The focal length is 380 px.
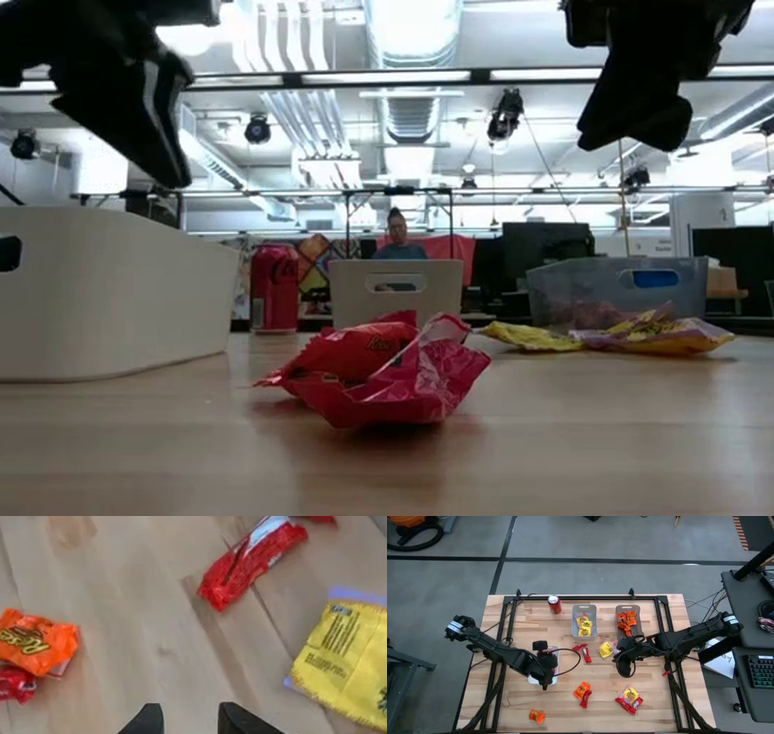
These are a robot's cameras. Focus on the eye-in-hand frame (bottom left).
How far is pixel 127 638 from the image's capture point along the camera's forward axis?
0.29 m

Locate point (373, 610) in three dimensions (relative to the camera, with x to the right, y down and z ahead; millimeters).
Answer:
(107, -8, 240)

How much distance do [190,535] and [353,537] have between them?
0.12 meters

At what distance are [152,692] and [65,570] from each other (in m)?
0.14

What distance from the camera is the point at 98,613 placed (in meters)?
0.30

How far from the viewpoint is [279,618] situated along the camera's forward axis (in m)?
0.27

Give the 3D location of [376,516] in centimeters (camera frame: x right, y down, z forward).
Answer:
(12.1, -7.1, 27.2)

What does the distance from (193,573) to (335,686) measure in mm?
129

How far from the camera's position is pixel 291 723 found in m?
0.24

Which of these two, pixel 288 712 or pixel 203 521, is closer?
pixel 288 712

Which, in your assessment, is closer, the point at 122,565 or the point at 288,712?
the point at 288,712

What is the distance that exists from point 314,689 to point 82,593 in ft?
0.63

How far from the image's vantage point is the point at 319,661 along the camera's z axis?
24.2 centimetres

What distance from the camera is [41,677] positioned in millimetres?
294

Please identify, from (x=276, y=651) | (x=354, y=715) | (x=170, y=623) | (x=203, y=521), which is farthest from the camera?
(x=203, y=521)

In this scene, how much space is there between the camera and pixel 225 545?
0.983ft

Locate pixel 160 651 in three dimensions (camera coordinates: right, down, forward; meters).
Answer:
(-0.024, 0.020, 0.280)

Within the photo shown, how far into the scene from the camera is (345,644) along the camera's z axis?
236 millimetres

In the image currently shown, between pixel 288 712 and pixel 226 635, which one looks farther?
pixel 226 635

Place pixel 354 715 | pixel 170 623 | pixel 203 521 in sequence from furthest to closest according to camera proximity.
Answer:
pixel 203 521 → pixel 170 623 → pixel 354 715

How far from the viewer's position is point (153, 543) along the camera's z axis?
1.036 feet

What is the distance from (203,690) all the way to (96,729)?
82mm

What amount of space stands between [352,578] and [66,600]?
215 millimetres
